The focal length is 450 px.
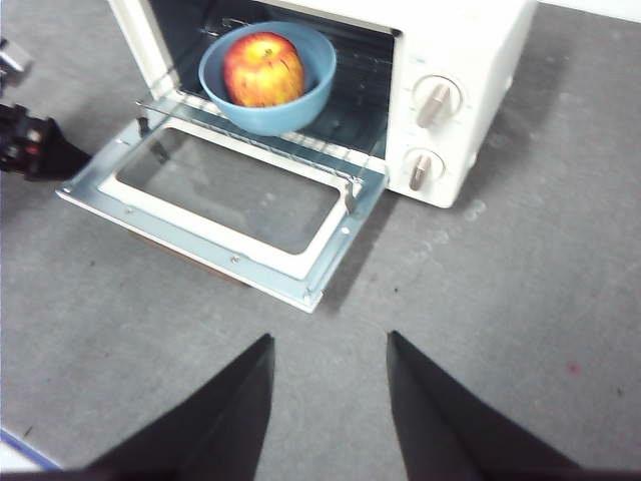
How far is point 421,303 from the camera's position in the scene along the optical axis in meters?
0.416

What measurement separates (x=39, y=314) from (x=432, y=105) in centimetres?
39.8

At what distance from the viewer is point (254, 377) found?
0.325ft

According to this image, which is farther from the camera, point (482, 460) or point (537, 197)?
point (537, 197)

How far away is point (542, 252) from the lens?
0.438 metres

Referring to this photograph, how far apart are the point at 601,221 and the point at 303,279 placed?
1.002 ft

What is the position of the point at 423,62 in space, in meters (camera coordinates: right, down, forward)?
(0.067, -0.125, 0.321)

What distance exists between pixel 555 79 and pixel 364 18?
0.366 meters

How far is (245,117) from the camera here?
15.81 inches

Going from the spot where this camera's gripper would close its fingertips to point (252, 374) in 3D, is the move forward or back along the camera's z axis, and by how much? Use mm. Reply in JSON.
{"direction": "back", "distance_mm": 26}

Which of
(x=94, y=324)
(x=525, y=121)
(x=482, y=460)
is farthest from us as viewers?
(x=525, y=121)

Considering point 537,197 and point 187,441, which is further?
point 537,197

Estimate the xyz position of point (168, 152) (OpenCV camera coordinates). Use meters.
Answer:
(-0.189, -0.102, 0.537)

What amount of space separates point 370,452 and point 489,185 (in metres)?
0.295

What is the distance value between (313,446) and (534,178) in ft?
1.150

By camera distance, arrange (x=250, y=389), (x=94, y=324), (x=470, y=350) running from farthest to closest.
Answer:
(x=94, y=324) > (x=470, y=350) > (x=250, y=389)

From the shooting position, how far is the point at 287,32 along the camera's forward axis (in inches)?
16.71

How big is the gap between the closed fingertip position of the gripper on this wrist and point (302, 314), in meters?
0.296

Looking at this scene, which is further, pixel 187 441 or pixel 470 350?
pixel 470 350

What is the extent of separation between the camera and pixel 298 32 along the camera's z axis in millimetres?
421

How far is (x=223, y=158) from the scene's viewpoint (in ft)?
1.734

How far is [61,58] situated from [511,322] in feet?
2.230

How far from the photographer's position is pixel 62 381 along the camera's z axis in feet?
1.281

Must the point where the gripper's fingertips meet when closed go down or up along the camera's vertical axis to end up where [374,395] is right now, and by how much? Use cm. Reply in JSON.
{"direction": "down", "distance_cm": 9.9}

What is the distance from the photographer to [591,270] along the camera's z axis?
425mm

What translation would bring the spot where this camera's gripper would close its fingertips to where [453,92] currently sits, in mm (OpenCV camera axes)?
(89, -135, 204)

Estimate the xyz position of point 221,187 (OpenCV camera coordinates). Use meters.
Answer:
(-0.119, -0.057, 0.504)
